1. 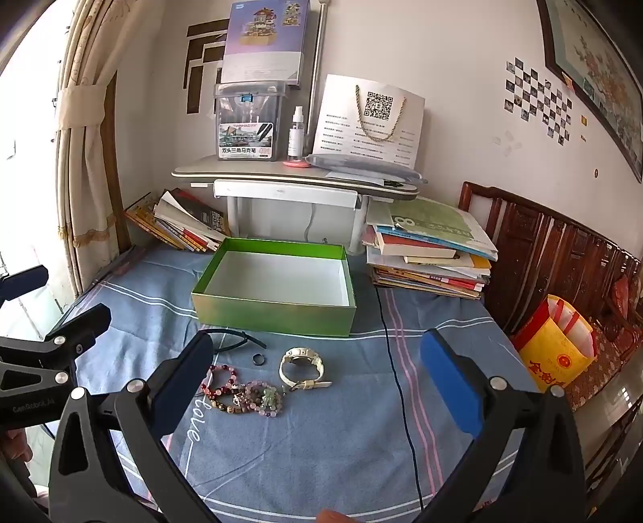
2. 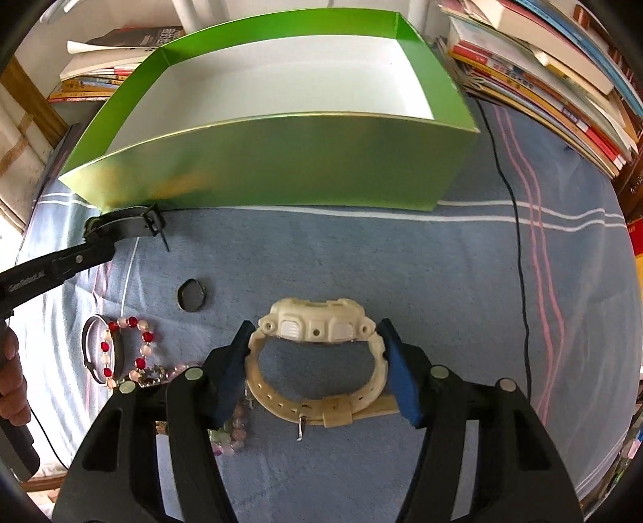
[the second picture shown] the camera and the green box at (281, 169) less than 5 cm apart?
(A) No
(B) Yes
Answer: A
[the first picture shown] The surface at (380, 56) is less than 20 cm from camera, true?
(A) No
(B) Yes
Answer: A
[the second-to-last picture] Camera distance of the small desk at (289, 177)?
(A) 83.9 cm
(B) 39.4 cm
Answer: B
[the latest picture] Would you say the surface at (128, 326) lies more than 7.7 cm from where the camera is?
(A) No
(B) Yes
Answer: B
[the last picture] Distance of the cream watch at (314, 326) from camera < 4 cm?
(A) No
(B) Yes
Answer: A
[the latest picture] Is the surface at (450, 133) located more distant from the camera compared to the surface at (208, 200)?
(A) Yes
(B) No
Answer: B
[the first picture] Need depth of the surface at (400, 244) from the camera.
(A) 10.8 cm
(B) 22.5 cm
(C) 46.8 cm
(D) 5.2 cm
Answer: C
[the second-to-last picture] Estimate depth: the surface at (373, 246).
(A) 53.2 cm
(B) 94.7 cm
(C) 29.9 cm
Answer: A
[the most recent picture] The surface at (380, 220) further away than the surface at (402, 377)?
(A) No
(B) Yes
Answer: B
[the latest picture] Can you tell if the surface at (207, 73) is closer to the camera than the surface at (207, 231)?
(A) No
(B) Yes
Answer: A
